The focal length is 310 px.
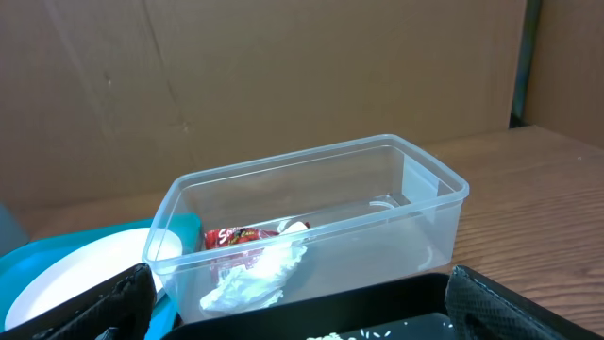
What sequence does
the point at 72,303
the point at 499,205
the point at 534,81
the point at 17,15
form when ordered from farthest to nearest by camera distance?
the point at 534,81
the point at 17,15
the point at 499,205
the point at 72,303

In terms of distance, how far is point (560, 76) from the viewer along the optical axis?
1.822 ft

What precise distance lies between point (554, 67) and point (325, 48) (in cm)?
42.8

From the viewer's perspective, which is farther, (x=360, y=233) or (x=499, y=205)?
(x=499, y=205)

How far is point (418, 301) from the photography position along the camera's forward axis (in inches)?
10.98

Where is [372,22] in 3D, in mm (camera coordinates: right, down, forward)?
(128, -257, 536)

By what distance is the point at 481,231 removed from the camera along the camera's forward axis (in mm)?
373

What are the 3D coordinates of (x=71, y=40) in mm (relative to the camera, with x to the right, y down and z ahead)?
(-378, -213, 501)

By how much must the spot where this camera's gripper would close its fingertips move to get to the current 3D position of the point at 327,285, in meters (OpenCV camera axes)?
(0.029, 0.085, 0.219)

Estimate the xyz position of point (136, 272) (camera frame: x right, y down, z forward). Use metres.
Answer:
(-0.046, 0.029, 0.086)

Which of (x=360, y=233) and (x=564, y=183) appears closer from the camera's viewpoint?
(x=360, y=233)

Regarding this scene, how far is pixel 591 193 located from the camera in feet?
1.34

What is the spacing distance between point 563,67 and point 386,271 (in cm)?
53.2

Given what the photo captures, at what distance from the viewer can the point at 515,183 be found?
0.46m

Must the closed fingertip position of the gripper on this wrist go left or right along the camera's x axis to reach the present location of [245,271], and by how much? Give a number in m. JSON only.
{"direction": "left", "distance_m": 0.050}

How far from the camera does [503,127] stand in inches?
25.29

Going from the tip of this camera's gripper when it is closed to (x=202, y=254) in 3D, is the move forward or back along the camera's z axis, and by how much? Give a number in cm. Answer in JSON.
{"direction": "forward", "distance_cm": 16.9}

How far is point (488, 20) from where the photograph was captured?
55.3 centimetres

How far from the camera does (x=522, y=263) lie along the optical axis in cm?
32.1

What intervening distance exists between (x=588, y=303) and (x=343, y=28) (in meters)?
0.49

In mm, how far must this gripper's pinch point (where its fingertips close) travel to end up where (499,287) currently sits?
54

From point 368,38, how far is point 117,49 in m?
0.43

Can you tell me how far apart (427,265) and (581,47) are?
1.612ft

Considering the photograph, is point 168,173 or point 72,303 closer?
point 72,303

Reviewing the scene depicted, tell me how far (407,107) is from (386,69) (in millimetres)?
88

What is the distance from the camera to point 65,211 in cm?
60.3

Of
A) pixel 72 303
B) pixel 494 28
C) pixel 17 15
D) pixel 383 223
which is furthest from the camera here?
pixel 494 28
